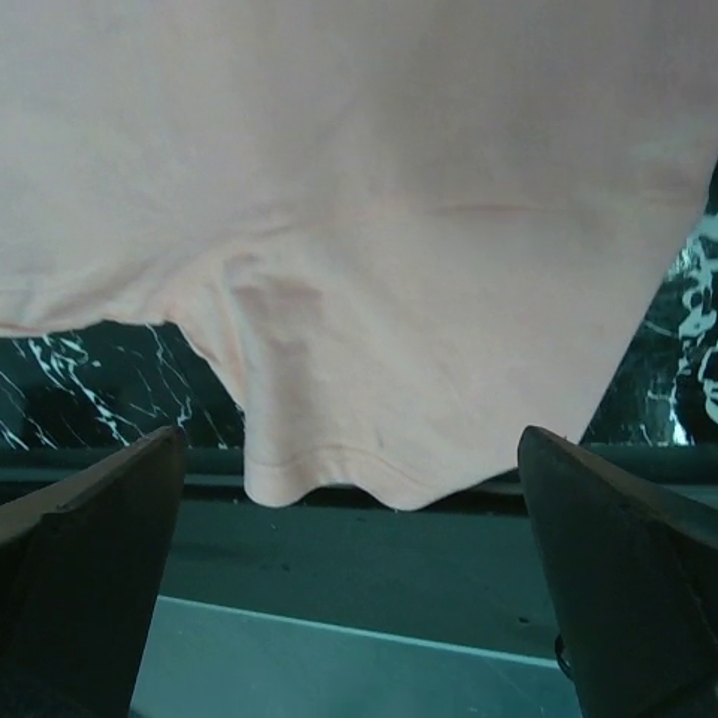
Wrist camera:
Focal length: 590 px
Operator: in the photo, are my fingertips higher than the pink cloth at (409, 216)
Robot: No.
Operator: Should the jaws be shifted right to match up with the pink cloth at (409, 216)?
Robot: Yes.
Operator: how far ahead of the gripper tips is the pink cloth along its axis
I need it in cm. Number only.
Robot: 8.5
